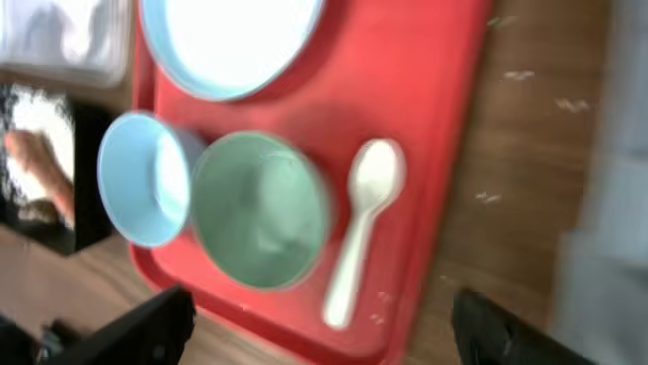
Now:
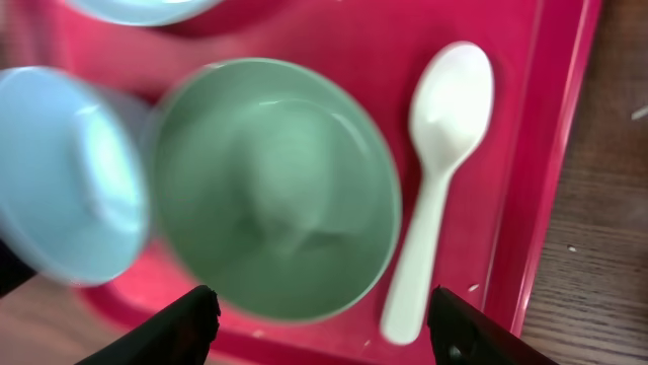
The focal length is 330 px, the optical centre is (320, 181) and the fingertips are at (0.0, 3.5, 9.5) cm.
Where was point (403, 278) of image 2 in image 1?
[340, 282]
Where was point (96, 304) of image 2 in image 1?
[140, 264]
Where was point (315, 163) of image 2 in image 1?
[289, 196]
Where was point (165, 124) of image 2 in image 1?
[209, 161]
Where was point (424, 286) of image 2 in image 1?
[350, 288]
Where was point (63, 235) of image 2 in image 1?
[131, 213]
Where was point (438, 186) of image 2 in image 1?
[361, 221]
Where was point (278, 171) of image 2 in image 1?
[269, 197]
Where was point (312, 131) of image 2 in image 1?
[291, 176]
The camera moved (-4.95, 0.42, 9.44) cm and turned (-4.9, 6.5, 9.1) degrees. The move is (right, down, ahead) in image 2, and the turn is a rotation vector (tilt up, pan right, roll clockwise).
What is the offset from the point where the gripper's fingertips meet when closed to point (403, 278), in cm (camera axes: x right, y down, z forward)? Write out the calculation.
In image 1: (340, 282)
Lens distortion: small
With the camera's turn undone = (340, 282) rotated by (4.9, -6.5, -9.1) degrees = (316, 250)
Disparity in x = 316 - 403 = -87 px
Pixels from centre = 316 - 320 = -4 px
Depth = (focal length * move right - pixels from centre * move ahead) / disparity = (330 * (-4.95) - (-4) * 9.44) / (-87) = (-1633.5 - (-37.76)) / (-87) = -1595.74 / (-87) = 18.3 cm
Right of the camera = (x - centre x) * depth / focal length = (403 - 320) * 18.3 / 330 = 4.6 cm
Down from the camera = (y - centre y) * depth / focal length = (278 - 181) * 18.3 / 330 = 5.4 cm
From the fingertips = (right, down, depth) - fingertips = (4.6, 5.4, 18.3) - (0.0, 3.5, 9.5) = (4.6, 1.9, 8.8) cm
Between the fingers? no
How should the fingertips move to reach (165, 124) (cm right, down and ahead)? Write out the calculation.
In image 1: (209, 161)
Lens distortion: small
With the camera's turn undone = (209, 161) rotated by (4.9, -6.5, -9.1) degrees = (160, 153)
Disparity in y = 153 - 124 = 29 px
Pixels from centre = 153 - 181 = -28 px
Depth = (focal length * move down - pixels from centre * move ahead) / disparity = (330 * 0.42 - (-28) * 9.44) / 29 = (138.6 - (-264.32)) / 29 = 402.92 / 29 = 13.9 cm
Right of the camera = (x - centre x) * depth / focal length = (165 - 320) * 13.9 / 330 = -6.5 cm
Down from the camera = (y - centre y) * depth / focal length = (124 - 181) * 13.9 / 330 = -2.4 cm
From the fingertips = (right, down, depth) - fingertips = (-6.5, -2.4, 13.9) - (0.0, 3.5, 9.5) = (-6.5, -5.9, 4.4) cm
Between the fingers? no
